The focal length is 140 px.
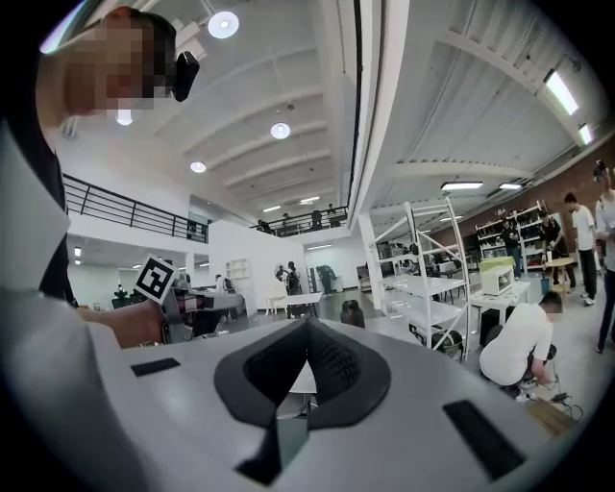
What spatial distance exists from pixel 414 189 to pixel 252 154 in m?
6.02

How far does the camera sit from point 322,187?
8.30 metres

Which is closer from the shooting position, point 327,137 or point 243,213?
point 327,137

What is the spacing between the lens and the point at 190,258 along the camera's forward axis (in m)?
4.38

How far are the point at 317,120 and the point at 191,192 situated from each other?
5703 mm

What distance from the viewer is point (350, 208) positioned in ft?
12.67

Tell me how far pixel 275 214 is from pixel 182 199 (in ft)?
18.52

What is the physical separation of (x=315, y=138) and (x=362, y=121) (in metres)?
4.73

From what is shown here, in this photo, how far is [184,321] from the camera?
195 millimetres

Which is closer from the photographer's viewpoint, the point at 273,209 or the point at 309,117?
the point at 309,117

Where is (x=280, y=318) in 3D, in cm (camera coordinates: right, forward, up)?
(-77.6, 367.9, -193.7)

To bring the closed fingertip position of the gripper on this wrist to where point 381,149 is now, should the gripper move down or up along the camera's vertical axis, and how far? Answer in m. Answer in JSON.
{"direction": "up", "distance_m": 1.152}

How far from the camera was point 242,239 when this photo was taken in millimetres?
4867

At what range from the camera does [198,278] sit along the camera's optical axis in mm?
6147

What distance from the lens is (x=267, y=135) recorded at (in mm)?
4560

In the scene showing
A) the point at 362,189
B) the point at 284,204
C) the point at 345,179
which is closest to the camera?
the point at 362,189

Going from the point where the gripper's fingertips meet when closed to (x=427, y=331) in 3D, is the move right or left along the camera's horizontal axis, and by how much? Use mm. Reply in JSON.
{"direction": "right", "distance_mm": 1221}

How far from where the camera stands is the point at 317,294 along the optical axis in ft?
8.07

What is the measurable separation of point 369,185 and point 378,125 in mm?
1012

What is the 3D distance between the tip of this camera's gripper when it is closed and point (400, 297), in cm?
318.3

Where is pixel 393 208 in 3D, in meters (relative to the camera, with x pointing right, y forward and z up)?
(2.357, 3.624, 1.097)

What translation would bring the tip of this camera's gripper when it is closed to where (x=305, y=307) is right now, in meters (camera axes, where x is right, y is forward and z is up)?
(-0.085, 3.507, -1.526)

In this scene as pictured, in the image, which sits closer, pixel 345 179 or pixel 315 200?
pixel 345 179

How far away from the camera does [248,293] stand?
176.16 inches

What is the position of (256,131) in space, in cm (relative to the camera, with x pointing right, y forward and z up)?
(-190.0, 425.1, 421.3)

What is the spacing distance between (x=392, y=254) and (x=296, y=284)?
225.4 centimetres

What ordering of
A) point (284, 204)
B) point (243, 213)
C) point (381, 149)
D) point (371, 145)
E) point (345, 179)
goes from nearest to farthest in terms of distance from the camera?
point (381, 149), point (371, 145), point (345, 179), point (243, 213), point (284, 204)
